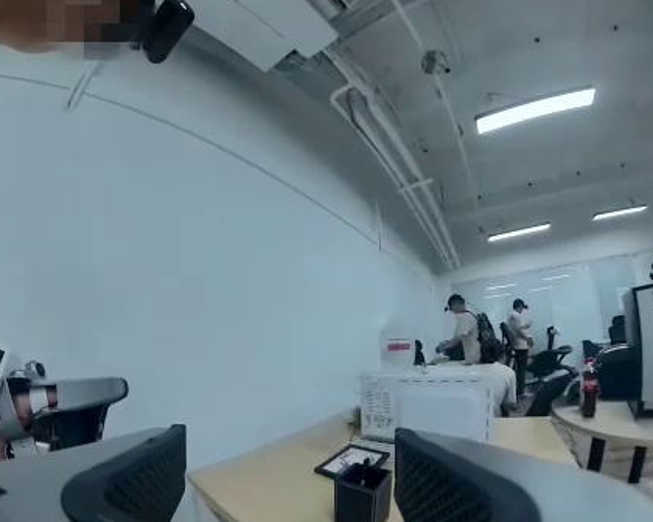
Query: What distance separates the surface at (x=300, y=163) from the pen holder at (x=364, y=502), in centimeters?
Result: 188.7 cm
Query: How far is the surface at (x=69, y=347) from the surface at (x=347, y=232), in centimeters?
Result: 196.2 cm
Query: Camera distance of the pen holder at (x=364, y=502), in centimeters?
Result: 28.8 cm
